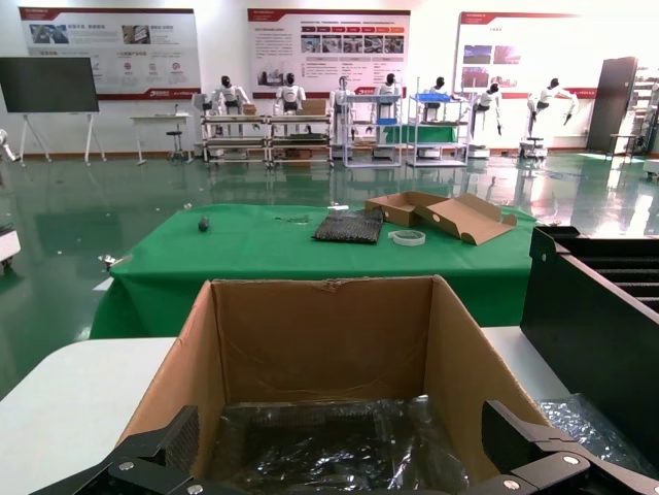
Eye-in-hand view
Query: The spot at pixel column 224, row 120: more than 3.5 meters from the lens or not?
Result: yes
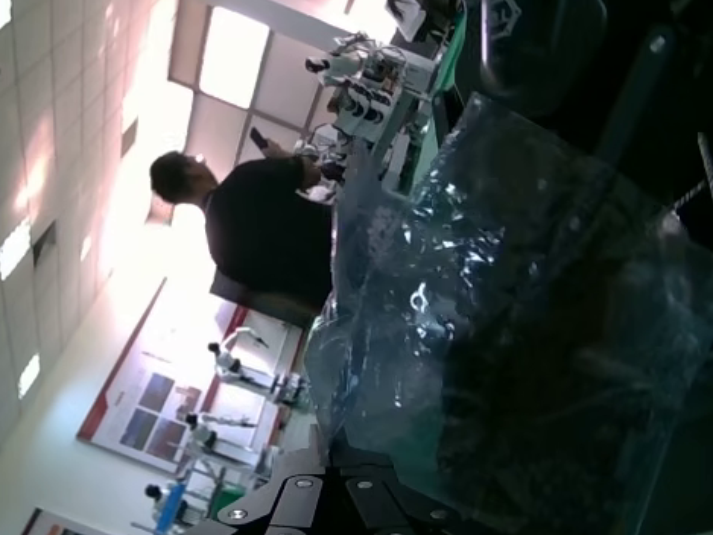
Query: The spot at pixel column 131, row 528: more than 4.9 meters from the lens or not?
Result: yes
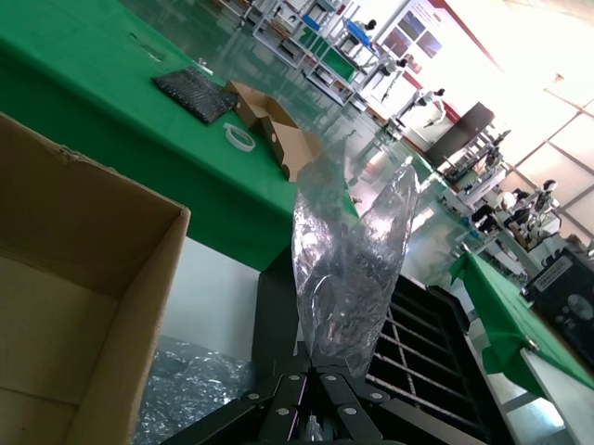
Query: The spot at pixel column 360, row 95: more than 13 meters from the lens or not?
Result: no
